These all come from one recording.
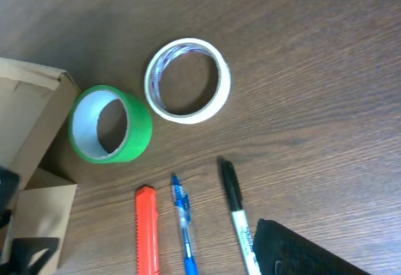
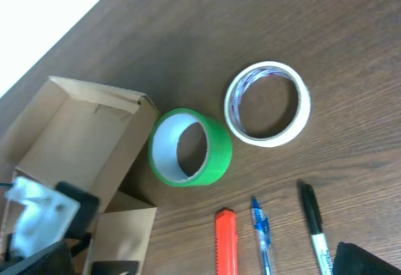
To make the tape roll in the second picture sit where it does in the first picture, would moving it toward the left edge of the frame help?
yes
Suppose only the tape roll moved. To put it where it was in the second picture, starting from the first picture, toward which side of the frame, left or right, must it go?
right
